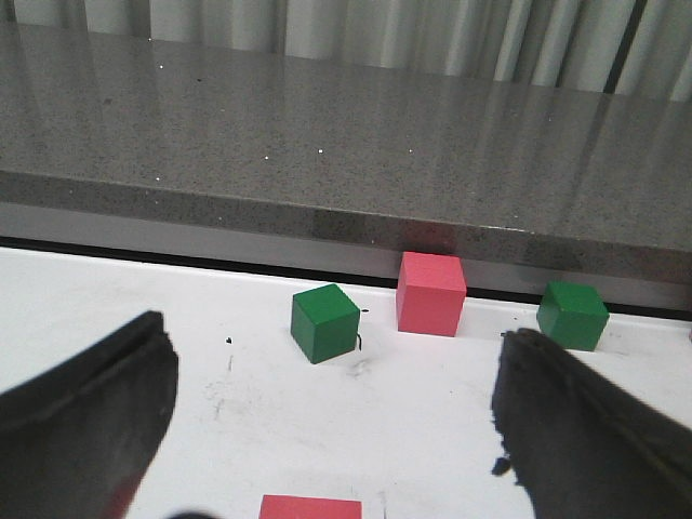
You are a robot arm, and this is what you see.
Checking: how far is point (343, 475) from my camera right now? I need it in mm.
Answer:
399 millimeters.
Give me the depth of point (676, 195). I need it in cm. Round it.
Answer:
67 centimeters from the camera.
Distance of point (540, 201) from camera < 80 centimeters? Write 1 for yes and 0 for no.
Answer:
1
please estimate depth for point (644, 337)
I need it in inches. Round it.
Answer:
It's roughly 23 inches from the lens.
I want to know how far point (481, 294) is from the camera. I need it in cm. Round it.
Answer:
Somewhere near 60 centimeters.
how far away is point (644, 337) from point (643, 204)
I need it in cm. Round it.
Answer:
16 centimeters
